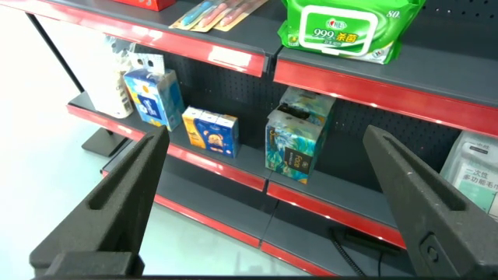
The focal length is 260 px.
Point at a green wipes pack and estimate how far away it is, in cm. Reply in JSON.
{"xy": [346, 28], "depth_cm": 39.2}
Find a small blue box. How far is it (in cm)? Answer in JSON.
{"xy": [152, 88], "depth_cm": 74.4}
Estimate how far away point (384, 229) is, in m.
0.64
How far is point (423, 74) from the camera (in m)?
0.40
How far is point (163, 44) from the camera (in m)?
0.53
